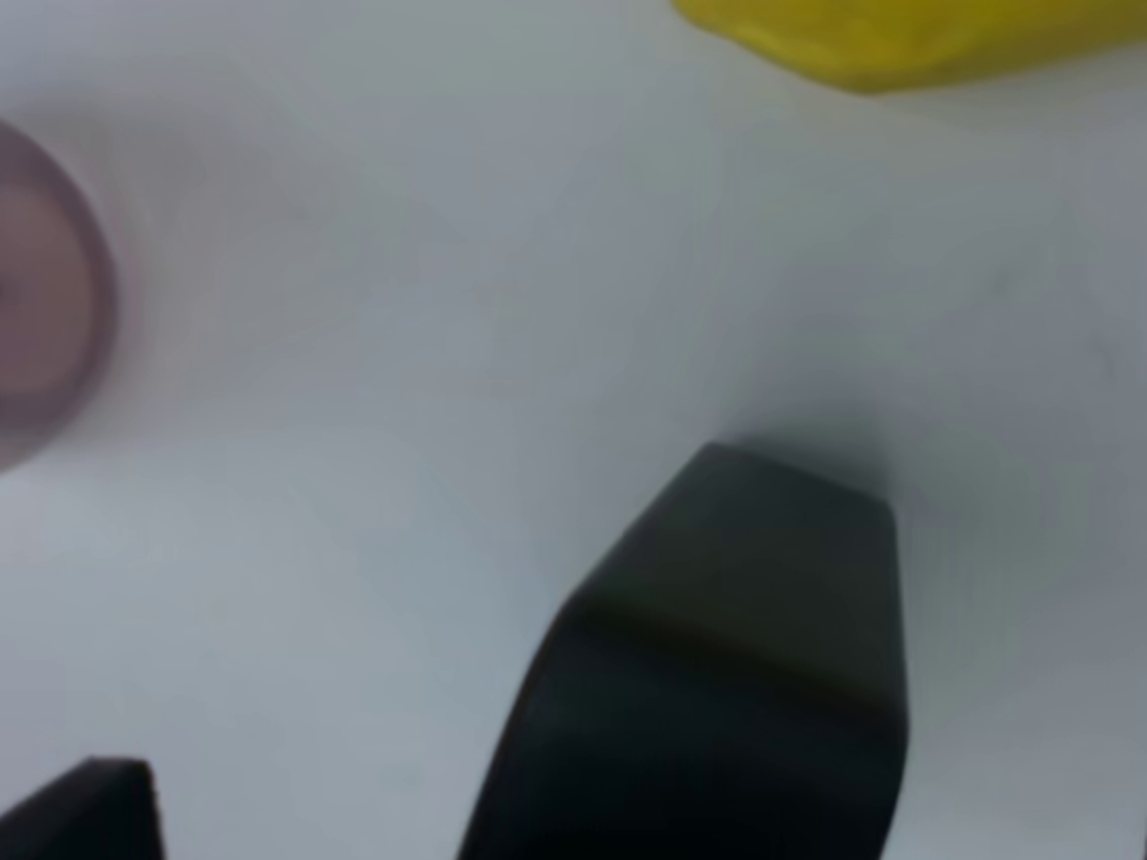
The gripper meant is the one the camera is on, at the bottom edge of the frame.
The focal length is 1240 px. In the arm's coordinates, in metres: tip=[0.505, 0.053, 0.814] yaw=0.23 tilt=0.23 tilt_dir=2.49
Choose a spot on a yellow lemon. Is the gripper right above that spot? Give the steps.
Yellow lemon: pixel (933, 31)
Going straight down, the gripper lands at: (669, 824)
Error right in the image ≈ 0.024 m
Error up in the image ≈ 0.077 m
Image right, in the arm's axes = (cos(yaw), sin(yaw)) = (cos(0.23), sin(0.23)) = (0.974, 0.228)
Image up, in the arm's axes = (-sin(yaw), cos(yaw)) = (-0.228, 0.974)
Move = error right · image right + error up · image up = 0.024 · (0.974, 0.228) + 0.077 · (-0.228, 0.974) = (0.006, 0.080) m
New position = tip + move = (0.505, 0.053) + (0.006, 0.080) = (0.511, 0.133) m
Length of the move = √(0.006² + 0.080²) = 0.080 m
Lined up (within 0.02 m)? 0.080 ≥ 0.02, so no
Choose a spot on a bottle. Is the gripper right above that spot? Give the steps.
Bottle: pixel (706, 702)
Going straight down, the gripper lands at: (669, 824)
Error right in the image ≈ 0.004 m
Error up in the image ≈ 0.016 m
Image right, in the arm's axes = (cos(yaw), sin(yaw)) = (cos(0.23), sin(0.23)) = (0.974, 0.228)
Image up, in the arm's axes = (-sin(yaw), cos(yaw)) = (-0.228, 0.974)
Move = error right · image right + error up · image up = 0.004 · (0.974, 0.228) + 0.016 · (-0.228, 0.974) = (0.000, 0.016) m
New position = tip + move = (0.505, 0.053) + (0.000, 0.016) = (0.505, 0.069) m
Length of the move = √(0.000² + 0.016²) = 0.016 m
Lined up (within 0.02 m)? 0.016 < 0.02, so yes
